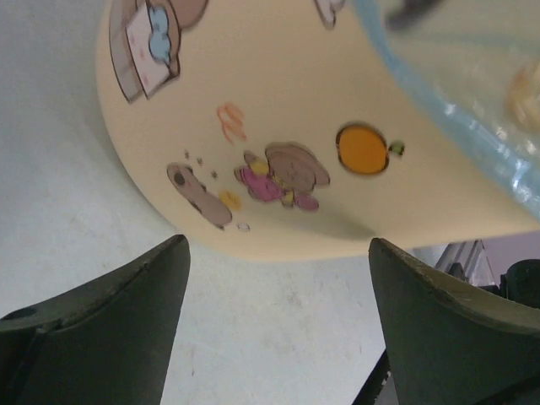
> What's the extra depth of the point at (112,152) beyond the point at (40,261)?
about 38 millimetres
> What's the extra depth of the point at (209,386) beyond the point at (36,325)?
about 139 millimetres
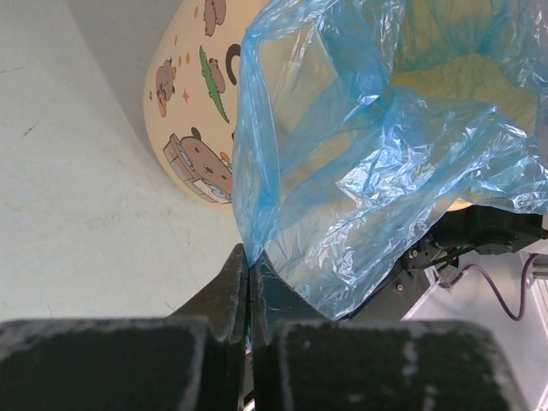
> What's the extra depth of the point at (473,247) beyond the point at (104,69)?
about 190 millimetres
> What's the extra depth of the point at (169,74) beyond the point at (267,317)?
about 182 millimetres
